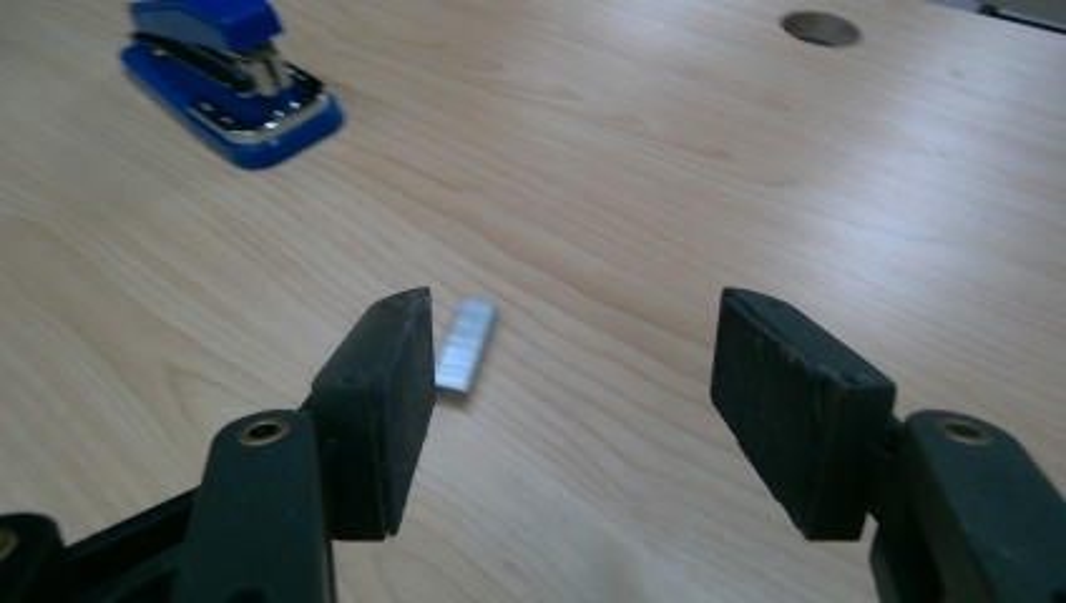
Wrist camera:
Any idea how wide the small silver staple strip at 466,345 is (cm)?
It's about 1.4 centimeters across.
